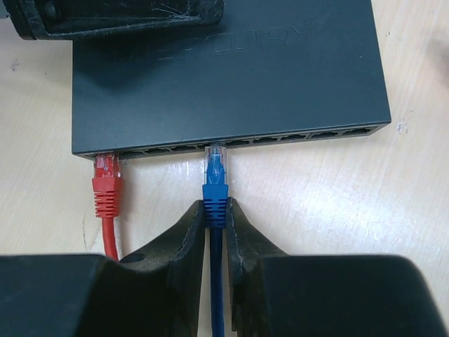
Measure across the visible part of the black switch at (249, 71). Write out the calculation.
True size ≈ 15.6 cm
Edge pixels: (72, 89), (380, 59)
Size in pixels = √((380 − 72)² + (89 − 59)²) = 309 px
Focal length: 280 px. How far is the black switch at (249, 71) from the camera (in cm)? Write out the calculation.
Distance = focal length × true size ÷ size in pixels = 280 × 15.6 ÷ 309 = 14.1 cm
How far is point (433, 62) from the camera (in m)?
0.154
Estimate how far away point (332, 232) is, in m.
0.147
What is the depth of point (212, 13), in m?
0.130
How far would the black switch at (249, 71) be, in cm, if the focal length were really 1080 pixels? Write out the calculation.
Distance = focal length × true size ÷ size in pixels = 1080 × 15.6 ÷ 309 = 54.5 cm
